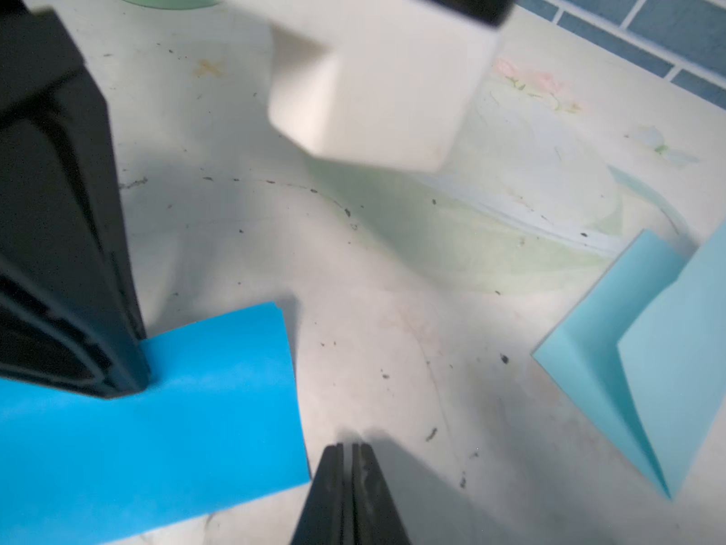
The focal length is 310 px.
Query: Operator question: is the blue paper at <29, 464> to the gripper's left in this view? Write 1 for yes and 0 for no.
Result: 1
